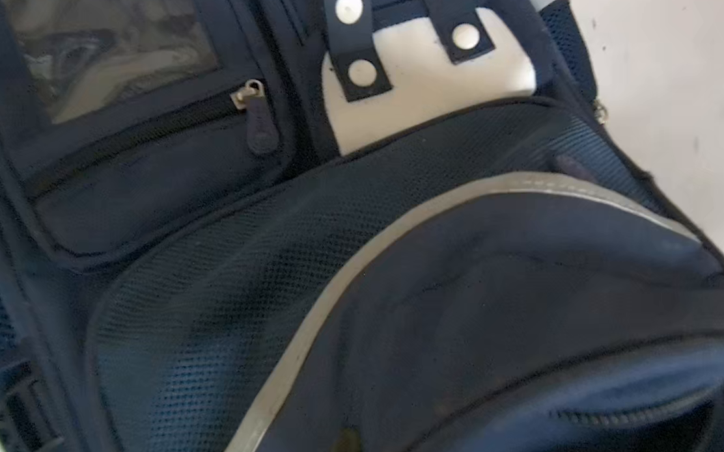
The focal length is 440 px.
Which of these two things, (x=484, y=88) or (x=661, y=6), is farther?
(x=661, y=6)

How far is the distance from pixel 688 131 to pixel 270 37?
1.240ft

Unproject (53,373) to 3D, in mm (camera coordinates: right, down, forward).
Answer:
(-136, 60, 201)

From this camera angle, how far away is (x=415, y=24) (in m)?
0.231

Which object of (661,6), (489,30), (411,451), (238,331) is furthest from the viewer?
(661,6)

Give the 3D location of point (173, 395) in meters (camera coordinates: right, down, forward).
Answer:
(-0.072, 0.060, 0.173)

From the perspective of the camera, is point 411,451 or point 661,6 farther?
point 661,6

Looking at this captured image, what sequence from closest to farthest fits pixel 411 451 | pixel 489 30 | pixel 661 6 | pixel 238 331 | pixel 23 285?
pixel 411 451
pixel 238 331
pixel 23 285
pixel 489 30
pixel 661 6

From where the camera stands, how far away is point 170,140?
214 millimetres

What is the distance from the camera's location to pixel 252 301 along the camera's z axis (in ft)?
0.588

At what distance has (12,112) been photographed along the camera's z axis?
0.209 metres

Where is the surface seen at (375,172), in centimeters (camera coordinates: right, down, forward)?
(0.6, -2.3, 19.3)

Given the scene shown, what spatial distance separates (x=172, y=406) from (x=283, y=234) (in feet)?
0.241

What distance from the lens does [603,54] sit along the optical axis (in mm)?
364

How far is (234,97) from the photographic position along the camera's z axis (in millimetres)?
222

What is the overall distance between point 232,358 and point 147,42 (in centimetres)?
15.6

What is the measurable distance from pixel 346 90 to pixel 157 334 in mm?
133

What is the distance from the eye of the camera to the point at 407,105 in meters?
0.220

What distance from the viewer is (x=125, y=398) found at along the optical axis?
175 mm

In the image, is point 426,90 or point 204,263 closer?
point 204,263

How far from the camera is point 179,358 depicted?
6.86 inches

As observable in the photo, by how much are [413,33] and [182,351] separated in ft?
0.595

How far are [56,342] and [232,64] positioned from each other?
5.75 inches
